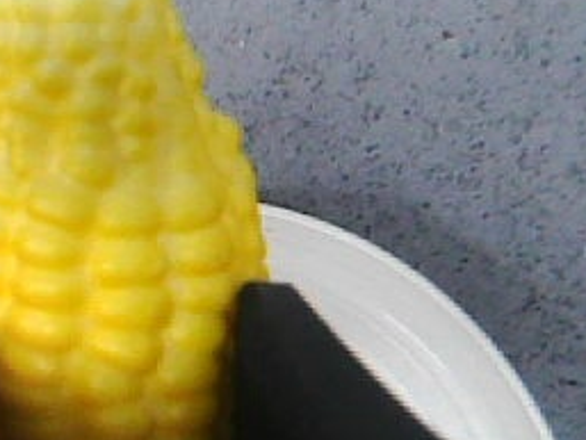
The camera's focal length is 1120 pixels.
Question: Depth-wise, which is further back, the spot at pixel (454,340) or the spot at pixel (71,204)?
Answer: spot at pixel (454,340)

Question: What's the camera depth reading for the spot at pixel (204,115)? (Unit: inches) Round it. Number only.
Answer: 4

Question: How far are the spot at pixel (194,131) and the spot at pixel (429,322) from each other? (Unit: inches) Round it. Number only.
Answer: 9

Question: Determine whether the spot at pixel (64,210) or the spot at pixel (429,322) is closer to the camera.
Answer: spot at pixel (64,210)

Question: I want to know how far the spot at pixel (194,131) is from the camera. (Unit: inches) Round it. Number only.
Answer: 4

